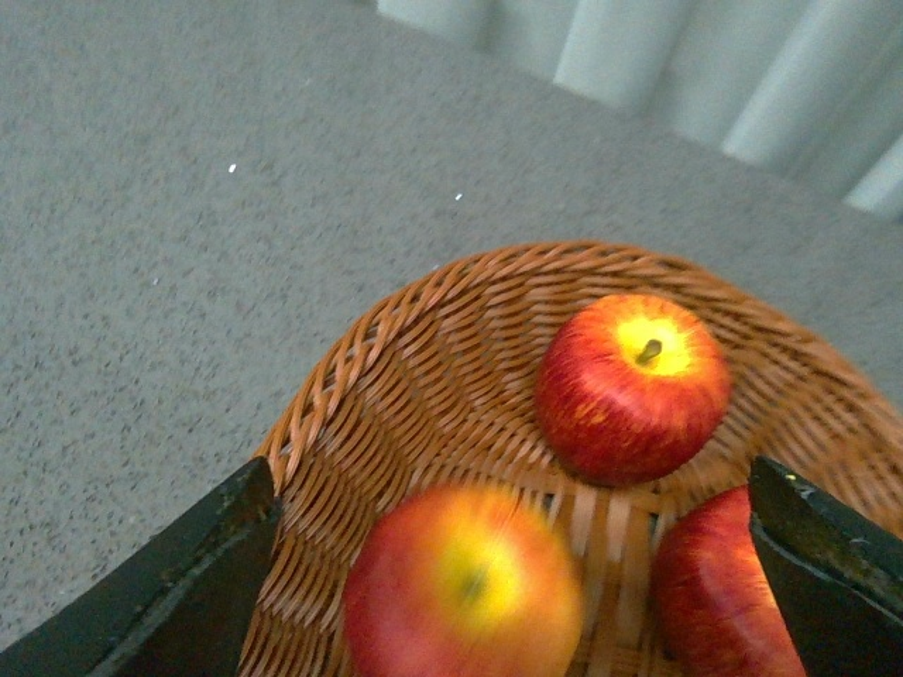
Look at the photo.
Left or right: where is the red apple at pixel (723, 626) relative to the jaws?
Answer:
right
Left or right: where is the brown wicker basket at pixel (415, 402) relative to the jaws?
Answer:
left
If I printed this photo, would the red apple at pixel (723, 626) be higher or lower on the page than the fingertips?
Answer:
lower
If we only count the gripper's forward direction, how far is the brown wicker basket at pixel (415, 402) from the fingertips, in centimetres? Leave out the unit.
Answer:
11.1
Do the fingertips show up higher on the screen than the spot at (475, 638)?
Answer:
yes
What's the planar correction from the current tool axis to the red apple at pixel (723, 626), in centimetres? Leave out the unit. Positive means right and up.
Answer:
(7.1, -8.3)
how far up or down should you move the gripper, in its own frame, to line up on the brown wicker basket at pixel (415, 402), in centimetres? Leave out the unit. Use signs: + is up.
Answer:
-6.6
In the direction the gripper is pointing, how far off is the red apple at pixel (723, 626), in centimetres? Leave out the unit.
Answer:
2.3
